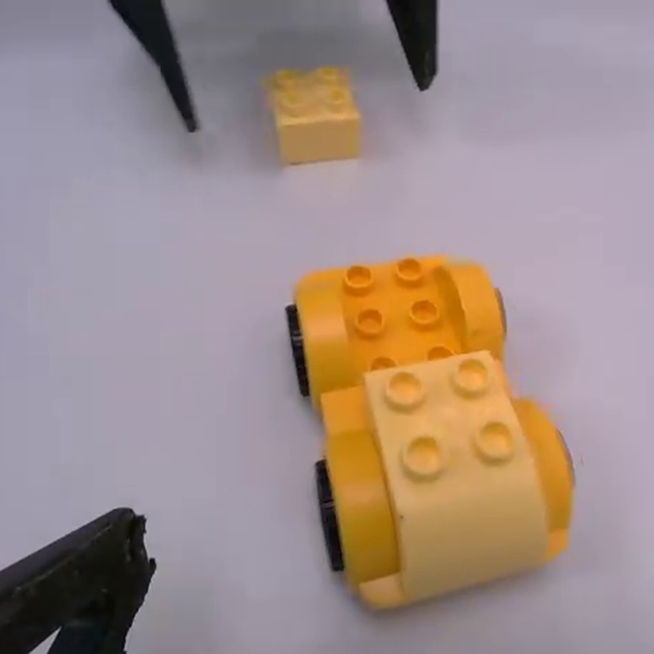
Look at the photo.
gripper advance to level with the plain yellow plastic block @ (315, 111)	6.2 inches
gripper aim correction toward the plain yellow plastic block @ (315, 111)	1.4 inches left, then 2.4 inches up
the pale yellow block @ (456, 459) distance along gripper axis	0.9 inches
TCP lateral offset to the pale yellow block @ (456, 459)	0.4 inches right
